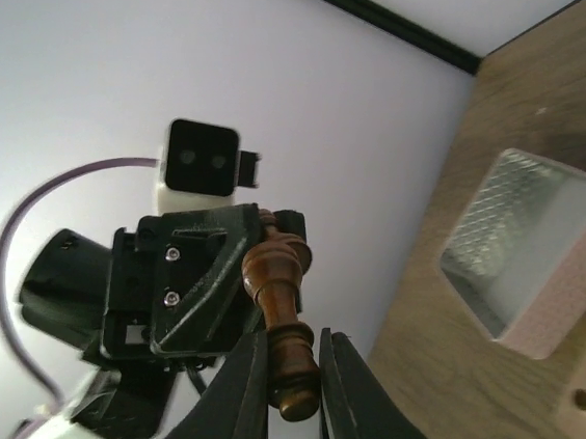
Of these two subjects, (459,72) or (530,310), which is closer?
(530,310)

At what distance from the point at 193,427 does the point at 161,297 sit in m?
0.13

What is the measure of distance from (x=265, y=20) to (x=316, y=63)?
0.12m

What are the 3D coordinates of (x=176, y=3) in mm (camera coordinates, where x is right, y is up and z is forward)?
(-212, 392, 719)

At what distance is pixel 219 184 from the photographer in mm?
232

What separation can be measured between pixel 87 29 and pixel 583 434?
85.0cm

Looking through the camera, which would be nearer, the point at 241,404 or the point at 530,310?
the point at 241,404

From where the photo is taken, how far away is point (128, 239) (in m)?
0.20

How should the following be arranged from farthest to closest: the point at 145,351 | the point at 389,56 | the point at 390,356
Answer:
the point at 389,56, the point at 390,356, the point at 145,351

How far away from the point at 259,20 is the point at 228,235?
70.5cm

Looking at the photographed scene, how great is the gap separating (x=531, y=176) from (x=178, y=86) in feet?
1.90

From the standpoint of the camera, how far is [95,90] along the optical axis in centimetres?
69.6

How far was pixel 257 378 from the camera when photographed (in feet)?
0.23

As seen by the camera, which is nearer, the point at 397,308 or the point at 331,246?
the point at 397,308

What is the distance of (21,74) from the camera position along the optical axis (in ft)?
2.21

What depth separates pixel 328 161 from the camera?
0.77m

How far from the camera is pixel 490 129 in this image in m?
0.63

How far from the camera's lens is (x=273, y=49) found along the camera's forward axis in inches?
29.53

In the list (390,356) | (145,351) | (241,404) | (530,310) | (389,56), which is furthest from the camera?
(389,56)

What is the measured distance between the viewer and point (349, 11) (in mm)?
764

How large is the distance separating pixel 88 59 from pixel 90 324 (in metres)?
0.60

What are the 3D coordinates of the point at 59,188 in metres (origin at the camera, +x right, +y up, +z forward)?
(-0.403, 0.054, 0.688)

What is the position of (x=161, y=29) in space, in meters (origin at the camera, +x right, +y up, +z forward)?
(-0.237, 0.343, 0.715)
